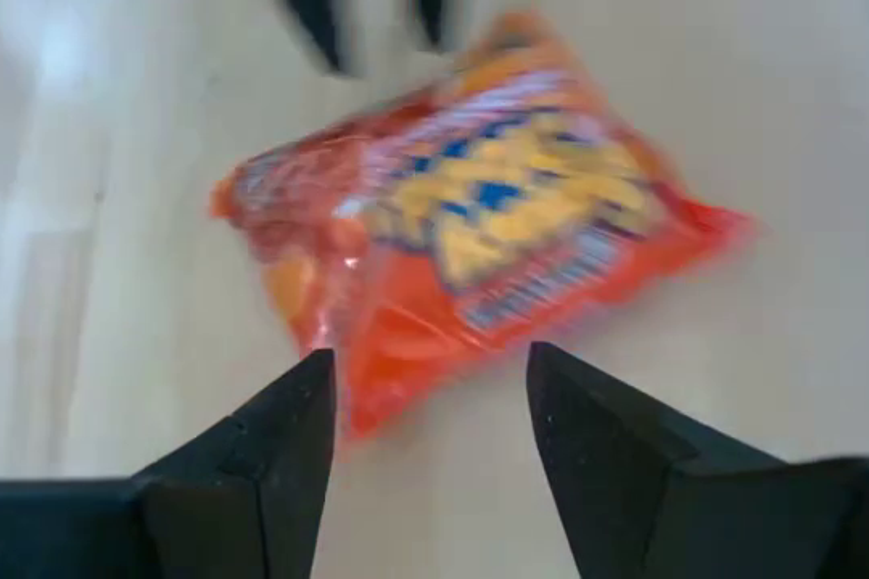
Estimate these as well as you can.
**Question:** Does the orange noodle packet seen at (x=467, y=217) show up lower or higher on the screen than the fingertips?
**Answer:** higher

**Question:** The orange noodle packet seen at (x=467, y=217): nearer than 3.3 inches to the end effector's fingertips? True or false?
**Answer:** true

